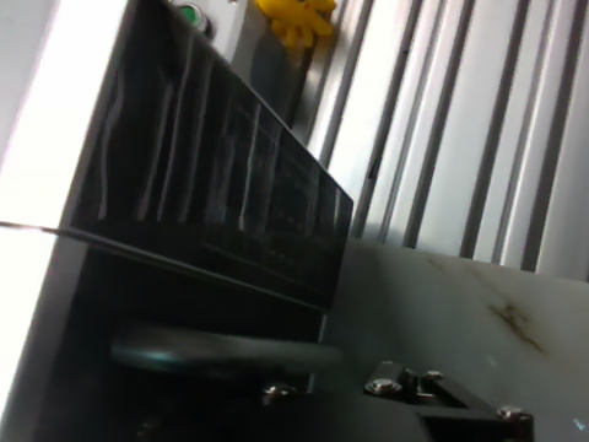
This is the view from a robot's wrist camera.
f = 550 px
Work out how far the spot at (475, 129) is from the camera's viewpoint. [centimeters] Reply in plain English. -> From the viewpoint of this photo, the spot at (475, 129) is 39.2 centimetres away.
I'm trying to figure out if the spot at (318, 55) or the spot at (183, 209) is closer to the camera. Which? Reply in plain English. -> Of the spot at (318, 55) and the spot at (183, 209), nearest the camera position is the spot at (183, 209).
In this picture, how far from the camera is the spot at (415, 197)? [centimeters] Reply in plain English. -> From the lens, the spot at (415, 197) is about 39.5 centimetres away.
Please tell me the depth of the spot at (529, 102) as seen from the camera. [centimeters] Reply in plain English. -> The spot at (529, 102) sits 38.3 centimetres from the camera.
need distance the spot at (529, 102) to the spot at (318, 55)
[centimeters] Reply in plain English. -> The vector from the spot at (529, 102) to the spot at (318, 55) has a length of 17.2 centimetres.
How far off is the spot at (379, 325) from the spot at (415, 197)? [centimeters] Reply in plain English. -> The estimated distance from the spot at (379, 325) to the spot at (415, 197) is 9.6 centimetres.
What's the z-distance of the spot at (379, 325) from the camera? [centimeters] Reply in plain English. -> The estimated depth of the spot at (379, 325) from the camera is 37.7 centimetres.
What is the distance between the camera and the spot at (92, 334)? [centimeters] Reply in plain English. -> The distance between the camera and the spot at (92, 334) comes out to 16.5 centimetres.
